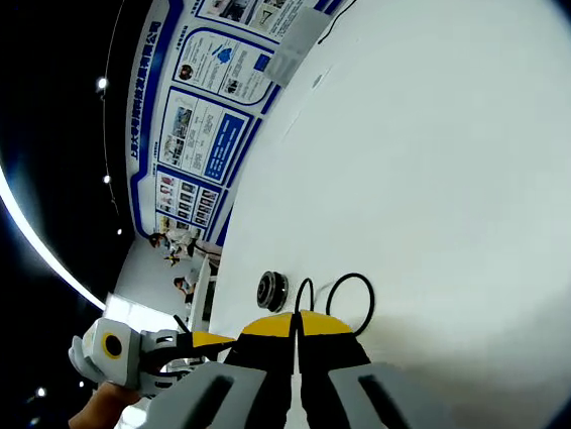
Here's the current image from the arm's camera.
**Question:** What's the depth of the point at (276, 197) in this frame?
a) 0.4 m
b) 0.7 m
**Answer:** a

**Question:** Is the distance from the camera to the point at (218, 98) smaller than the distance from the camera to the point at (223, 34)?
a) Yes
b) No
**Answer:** b

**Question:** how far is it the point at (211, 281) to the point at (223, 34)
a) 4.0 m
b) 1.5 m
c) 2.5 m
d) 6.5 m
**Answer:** c

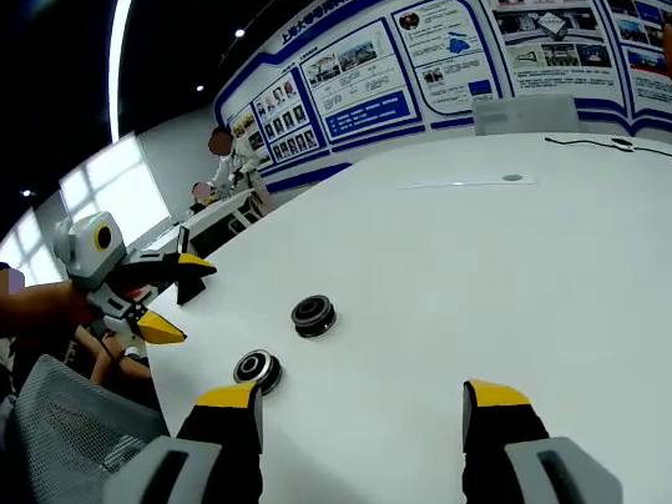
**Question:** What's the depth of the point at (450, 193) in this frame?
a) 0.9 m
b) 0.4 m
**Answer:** b

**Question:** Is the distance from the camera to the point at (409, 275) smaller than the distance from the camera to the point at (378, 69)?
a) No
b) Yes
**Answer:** b

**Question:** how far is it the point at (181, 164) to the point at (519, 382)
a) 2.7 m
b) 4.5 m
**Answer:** b

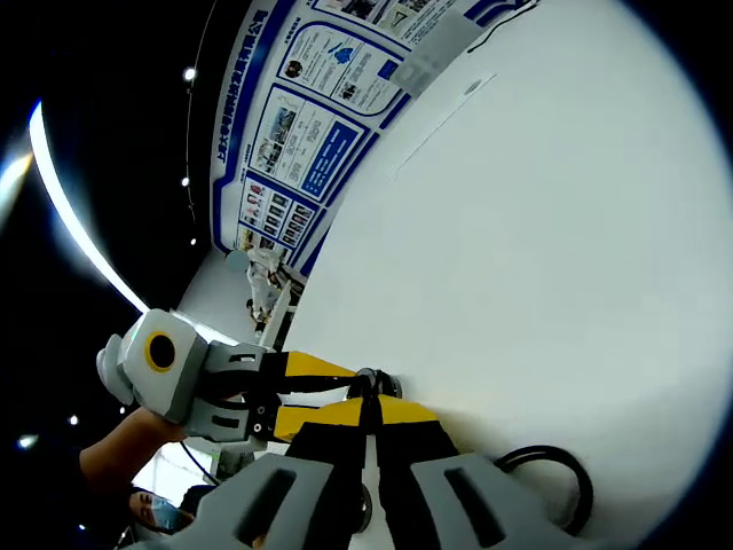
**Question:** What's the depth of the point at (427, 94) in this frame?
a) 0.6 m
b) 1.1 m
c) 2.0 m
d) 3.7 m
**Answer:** a

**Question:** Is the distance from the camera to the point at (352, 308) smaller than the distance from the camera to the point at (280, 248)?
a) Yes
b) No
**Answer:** a

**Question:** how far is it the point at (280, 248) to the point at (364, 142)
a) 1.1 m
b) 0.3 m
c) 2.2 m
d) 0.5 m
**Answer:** c

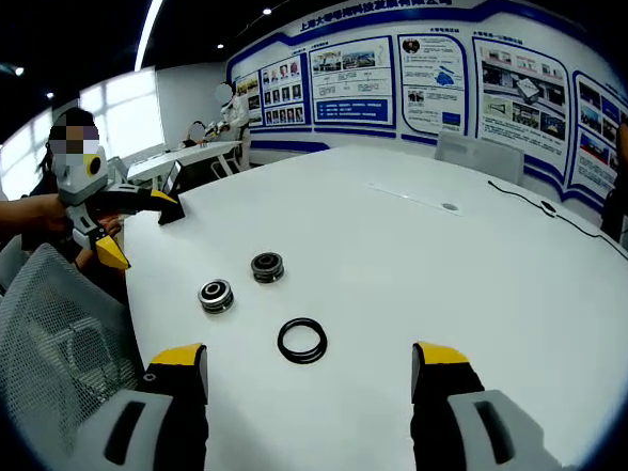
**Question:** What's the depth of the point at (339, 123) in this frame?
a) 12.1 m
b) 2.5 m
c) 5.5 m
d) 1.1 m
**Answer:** b

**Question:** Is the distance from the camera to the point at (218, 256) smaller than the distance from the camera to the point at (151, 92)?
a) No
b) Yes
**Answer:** b

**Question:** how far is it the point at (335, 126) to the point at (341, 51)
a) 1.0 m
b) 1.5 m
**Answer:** a

